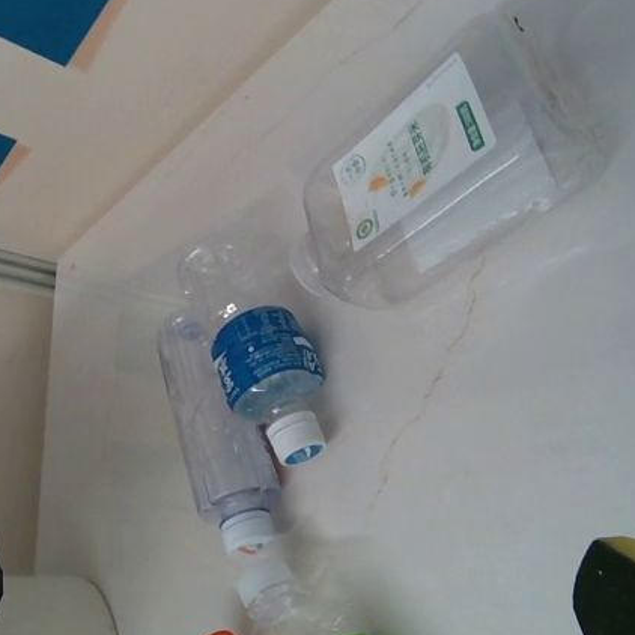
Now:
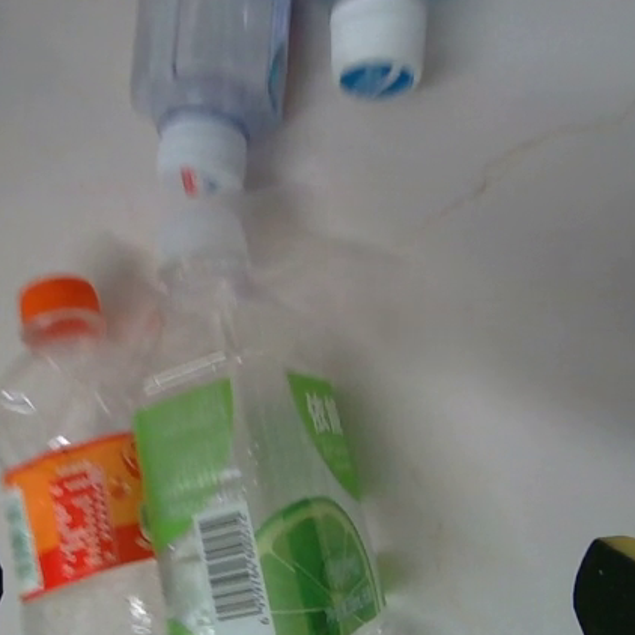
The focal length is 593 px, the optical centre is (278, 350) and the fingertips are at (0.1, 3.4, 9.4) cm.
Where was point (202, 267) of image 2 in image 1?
[272, 594]
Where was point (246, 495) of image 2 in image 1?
out of view
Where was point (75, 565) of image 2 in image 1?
out of view
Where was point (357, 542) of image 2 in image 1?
out of view
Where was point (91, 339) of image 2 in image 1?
out of view
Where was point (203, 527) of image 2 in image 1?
out of view
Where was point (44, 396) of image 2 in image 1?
out of view
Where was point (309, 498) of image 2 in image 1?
out of view
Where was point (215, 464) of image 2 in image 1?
out of view
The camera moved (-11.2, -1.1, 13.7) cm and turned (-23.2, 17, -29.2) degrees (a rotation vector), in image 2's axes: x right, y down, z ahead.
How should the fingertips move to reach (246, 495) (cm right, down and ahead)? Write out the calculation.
Same point in image 1: out of view, so can't triangulate
Depth by eye ≈ 15.3 cm
Right of the camera = (x − centre x) × depth ÷ focal length = (246 − 278) × 15.3 ÷ 593 = -0.8 cm
Down from the camera = (y − centre y) × depth ÷ focal length = (495 − 350) × 15.3 ÷ 593 = 3.7 cm
Offset = (right, down, depth) − fingertips = (-0.8, 3.7, 15.3) − (0.1, 3.4, 9.4) = (-0.9, 0.3, 5.9) cm
Between the fingers? no
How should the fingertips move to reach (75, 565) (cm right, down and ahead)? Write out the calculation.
Same point in image 1: out of view, so can't triangulate
Depth by eye ≈ 17.9 cm
Right of the camera = (x − centre x) × depth ÷ focal length = (75 − 278) × 17.9 ÷ 593 = -6.1 cm
Down from the camera = (y − centre y) × depth ÷ focal length = (565 − 350) × 17.9 ÷ 593 = 6.5 cm
Offset = (right, down, depth) − fingertips = (-6.1, 6.5, 17.9) − (0.1, 3.4, 9.4) = (-6.2, 3.1, 8.5) cm
Between the fingers? no
